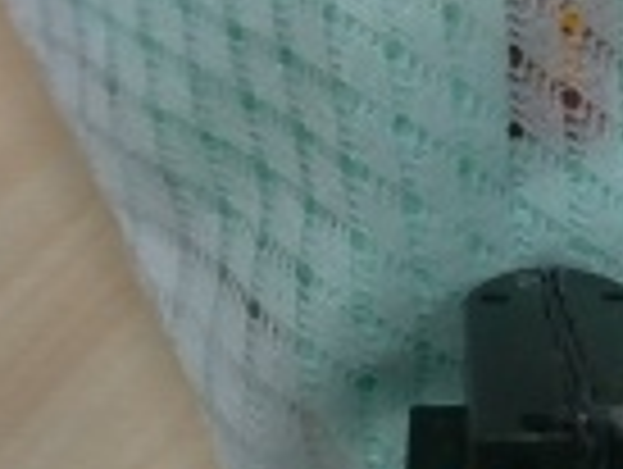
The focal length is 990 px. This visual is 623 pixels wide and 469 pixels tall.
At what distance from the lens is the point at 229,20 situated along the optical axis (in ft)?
0.44

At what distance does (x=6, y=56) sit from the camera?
15.5 cm

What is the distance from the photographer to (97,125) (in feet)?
0.44

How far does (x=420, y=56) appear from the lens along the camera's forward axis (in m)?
0.12
